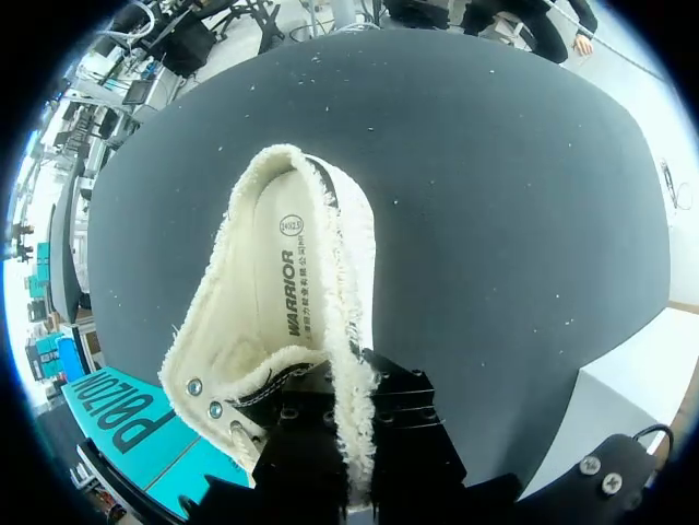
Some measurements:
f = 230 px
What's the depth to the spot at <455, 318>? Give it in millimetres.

153 mm.

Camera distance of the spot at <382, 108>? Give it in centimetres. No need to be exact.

15 cm.

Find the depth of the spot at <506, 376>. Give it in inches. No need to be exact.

6 in.

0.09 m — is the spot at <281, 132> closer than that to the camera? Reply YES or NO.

NO.

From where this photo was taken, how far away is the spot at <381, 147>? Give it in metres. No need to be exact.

0.15 m.

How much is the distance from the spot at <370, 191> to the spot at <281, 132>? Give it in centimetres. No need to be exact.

9 cm.

